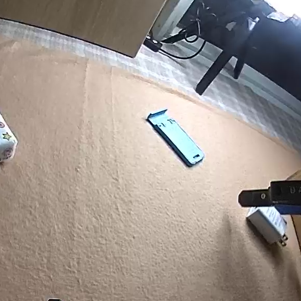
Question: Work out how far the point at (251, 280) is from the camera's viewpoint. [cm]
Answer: 30.4 cm

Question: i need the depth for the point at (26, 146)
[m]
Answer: 0.261 m

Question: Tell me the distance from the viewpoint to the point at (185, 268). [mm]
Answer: 268 mm

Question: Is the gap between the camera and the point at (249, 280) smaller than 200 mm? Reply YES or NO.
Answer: NO

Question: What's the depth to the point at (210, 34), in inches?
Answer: 24.0 in

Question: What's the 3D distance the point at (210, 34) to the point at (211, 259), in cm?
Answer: 46.8 cm

